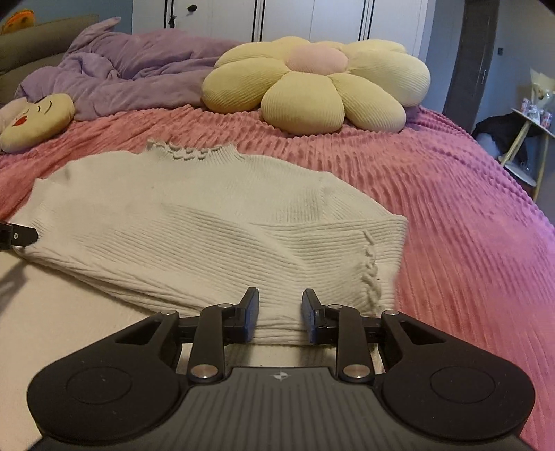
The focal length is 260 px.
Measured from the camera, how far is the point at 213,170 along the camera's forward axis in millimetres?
268

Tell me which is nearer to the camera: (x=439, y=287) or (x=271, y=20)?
(x=439, y=287)

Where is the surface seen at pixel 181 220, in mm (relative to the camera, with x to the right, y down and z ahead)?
(-77, -10, 192)

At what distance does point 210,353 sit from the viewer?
0.06m

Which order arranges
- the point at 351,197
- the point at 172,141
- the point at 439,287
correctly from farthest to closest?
the point at 172,141, the point at 351,197, the point at 439,287

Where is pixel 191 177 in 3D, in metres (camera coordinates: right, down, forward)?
(-0.095, -0.059, 0.258)

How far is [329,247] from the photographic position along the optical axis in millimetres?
191

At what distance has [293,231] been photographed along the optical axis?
8.06 inches

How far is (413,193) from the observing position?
27.0 cm

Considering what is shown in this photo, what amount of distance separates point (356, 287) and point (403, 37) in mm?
2091

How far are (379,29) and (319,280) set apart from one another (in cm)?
205.7

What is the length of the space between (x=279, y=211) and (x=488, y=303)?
0.670 ft

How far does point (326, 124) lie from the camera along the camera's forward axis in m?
0.41

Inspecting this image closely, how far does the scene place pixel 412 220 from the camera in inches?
9.34

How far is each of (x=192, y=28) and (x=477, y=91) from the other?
120.07 inches

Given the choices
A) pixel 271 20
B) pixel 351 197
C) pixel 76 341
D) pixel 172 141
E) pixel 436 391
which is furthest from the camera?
pixel 271 20

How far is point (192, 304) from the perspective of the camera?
0.462 feet

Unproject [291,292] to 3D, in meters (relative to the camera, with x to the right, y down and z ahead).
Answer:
(0.007, 0.037, 0.160)

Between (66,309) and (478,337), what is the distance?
295mm

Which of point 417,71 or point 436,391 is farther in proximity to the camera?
point 417,71

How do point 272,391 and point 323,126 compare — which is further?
point 323,126

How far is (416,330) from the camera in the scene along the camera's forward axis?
75 mm

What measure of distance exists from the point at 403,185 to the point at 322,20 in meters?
1.89
